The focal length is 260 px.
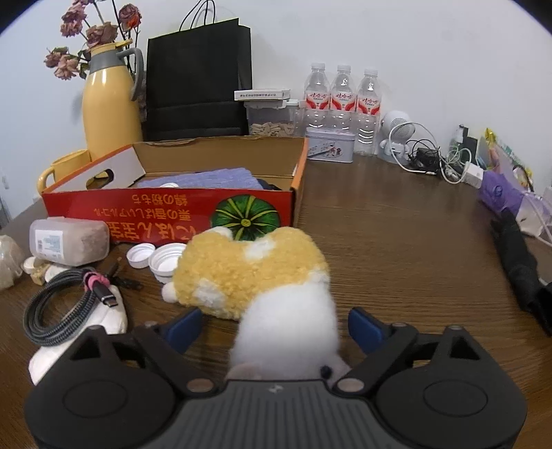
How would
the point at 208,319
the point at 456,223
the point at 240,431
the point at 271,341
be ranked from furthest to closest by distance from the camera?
the point at 456,223 → the point at 208,319 → the point at 271,341 → the point at 240,431

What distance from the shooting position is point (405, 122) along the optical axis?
1.605 feet

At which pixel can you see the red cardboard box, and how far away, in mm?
[165, 210], 210 mm

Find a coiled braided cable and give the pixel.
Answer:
(58, 311)

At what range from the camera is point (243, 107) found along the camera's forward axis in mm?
498

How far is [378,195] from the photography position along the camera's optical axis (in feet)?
1.23

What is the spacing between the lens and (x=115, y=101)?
0.39m

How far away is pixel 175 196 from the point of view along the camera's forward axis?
19.9 centimetres

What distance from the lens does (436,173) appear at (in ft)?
1.63

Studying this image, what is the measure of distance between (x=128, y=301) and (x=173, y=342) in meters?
0.12

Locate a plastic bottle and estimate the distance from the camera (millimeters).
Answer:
[69, 241], 173 millimeters

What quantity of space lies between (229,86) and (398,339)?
22.19 inches

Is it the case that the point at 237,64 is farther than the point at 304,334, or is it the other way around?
the point at 237,64

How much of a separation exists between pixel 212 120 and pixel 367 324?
1.821 ft

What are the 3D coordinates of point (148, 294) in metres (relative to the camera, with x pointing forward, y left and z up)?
(0.191, 0.105, -0.037)

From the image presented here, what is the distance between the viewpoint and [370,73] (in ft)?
1.55

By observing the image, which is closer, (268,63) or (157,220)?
(157,220)

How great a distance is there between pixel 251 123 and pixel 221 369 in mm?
502

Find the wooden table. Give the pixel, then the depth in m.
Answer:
(396, 241), 0.264 m

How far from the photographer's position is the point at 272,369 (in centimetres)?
9.6

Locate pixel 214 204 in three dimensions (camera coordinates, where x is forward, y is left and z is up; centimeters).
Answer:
(19.9, 4.9, 3.6)
